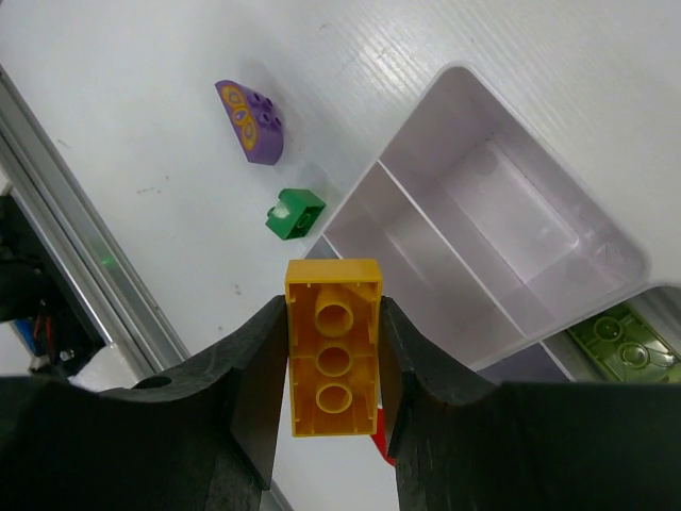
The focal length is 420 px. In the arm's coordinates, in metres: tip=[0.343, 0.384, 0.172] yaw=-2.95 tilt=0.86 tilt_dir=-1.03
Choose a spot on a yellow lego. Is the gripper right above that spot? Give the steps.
Yellow lego: at (332, 293)
Where the gripper would land: (333, 306)
Gap right in the picture ≈ 0.005 m
Gap up in the picture ≈ 0.006 m
Picture right, in the arm's axes = (cos(yaw), sin(yaw)) = (cos(-2.95), sin(-2.95)) = (-0.982, -0.190)
Picture up, in the arm's axes = (-sin(yaw), cos(yaw)) = (0.190, -0.982)
Move = gap right × picture right + gap up × picture up = 0.005 × (-0.982, -0.190) + 0.006 × (0.190, -0.982) = (-0.004, -0.007) m
New position = tip + move = (0.343, 0.384) + (-0.004, -0.007) = (0.339, 0.377) m
Distance to move = √((-0.004)² + (-0.007)²) = 0.008 m
Lined up (within 0.02 m)? 0.008 < 0.02, so yes
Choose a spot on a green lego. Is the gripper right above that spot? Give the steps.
Green lego: at (296, 210)
Where the gripper would land: (333, 306)
Gap right in the picture ≈ -0.080 m
Gap up in the picture ≈ 0.037 m
Picture right, in the arm's axes = (cos(yaw), sin(yaw)) = (cos(-2.95), sin(-2.95)) = (-0.982, -0.190)
Picture up, in the arm's axes = (-sin(yaw), cos(yaw)) = (0.190, -0.982)
Move = gap right × picture right + gap up × picture up = -0.080 × (-0.982, -0.190) + 0.037 × (0.190, -0.982) = (0.086, -0.021) m
New position = tip + move = (0.343, 0.384) + (0.086, -0.021) = (0.429, 0.363) m
Distance to move = √(0.086² + (-0.021)²) = 0.089 m
Lined up (within 0.02 m)? 0.089 ≥ 0.02, so no
